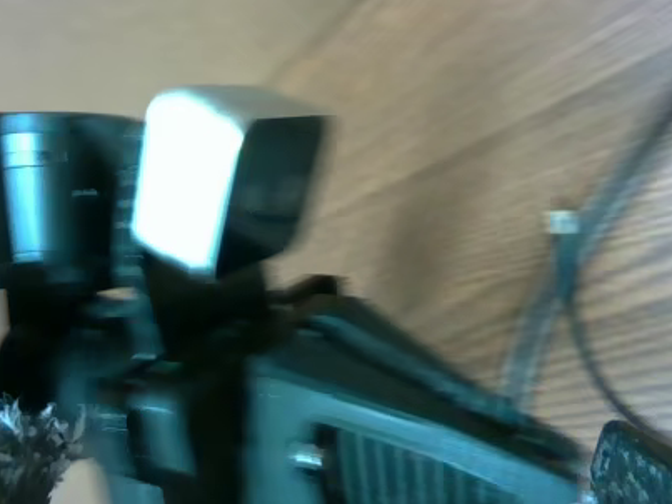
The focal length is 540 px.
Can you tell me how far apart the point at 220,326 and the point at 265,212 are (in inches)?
1.53

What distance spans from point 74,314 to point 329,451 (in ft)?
0.34

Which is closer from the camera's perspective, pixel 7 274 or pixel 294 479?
pixel 294 479

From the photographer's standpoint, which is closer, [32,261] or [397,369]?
[397,369]

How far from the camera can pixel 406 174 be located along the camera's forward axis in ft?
1.34

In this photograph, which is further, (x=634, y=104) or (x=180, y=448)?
(x=634, y=104)

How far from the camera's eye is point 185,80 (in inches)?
21.12

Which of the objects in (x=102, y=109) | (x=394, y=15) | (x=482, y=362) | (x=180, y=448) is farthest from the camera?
(x=102, y=109)

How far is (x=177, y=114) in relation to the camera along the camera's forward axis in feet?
0.40

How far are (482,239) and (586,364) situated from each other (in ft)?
0.33

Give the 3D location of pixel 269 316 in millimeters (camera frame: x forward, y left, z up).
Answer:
(159, 20, -19)

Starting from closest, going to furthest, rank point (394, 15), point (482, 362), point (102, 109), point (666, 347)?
point (666, 347), point (482, 362), point (394, 15), point (102, 109)

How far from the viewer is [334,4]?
45.2 centimetres

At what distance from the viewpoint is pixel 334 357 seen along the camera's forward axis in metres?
0.14

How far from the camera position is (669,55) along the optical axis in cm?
27.0

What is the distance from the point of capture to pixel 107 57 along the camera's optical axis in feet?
1.60

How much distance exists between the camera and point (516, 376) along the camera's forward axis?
33.3cm

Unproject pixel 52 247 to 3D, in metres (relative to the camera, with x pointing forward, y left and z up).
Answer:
(0.172, 0.091, 0.001)

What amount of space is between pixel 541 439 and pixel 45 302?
15.6cm

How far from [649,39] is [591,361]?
0.565 feet

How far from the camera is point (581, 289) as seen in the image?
0.30 meters

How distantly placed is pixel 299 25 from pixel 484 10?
0.18 meters

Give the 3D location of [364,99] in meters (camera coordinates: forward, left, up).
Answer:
(0.450, -0.023, 0.127)
